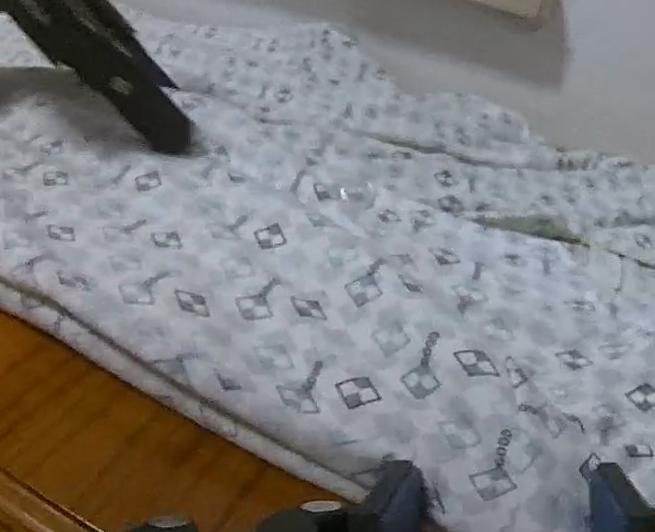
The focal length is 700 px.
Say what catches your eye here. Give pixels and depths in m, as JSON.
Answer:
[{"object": "white patterned garment", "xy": [342, 285], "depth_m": 0.216}, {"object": "wooden table", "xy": [52, 397], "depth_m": 0.174}]

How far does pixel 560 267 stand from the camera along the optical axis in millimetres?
272

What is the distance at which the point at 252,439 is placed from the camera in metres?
0.17

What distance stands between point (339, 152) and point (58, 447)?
0.21m

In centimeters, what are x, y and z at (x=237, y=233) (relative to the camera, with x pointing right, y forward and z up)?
(-3.1, 23.5, 1.1)

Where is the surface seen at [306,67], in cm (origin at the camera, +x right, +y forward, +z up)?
(-1.8, 46.2, 13.3)

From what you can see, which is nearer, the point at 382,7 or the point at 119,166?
the point at 119,166

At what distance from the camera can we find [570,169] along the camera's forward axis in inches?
14.89

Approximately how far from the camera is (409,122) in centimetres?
40.2

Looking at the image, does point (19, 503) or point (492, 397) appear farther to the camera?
point (492, 397)

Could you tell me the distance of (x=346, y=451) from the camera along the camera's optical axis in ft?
0.54

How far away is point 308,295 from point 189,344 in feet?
0.14

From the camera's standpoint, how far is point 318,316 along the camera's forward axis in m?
0.20

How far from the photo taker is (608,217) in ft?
1.13

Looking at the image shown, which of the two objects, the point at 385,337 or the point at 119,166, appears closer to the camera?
the point at 385,337

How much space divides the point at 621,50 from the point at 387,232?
265 millimetres

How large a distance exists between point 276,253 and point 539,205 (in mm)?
167

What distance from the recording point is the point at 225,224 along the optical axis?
0.784ft
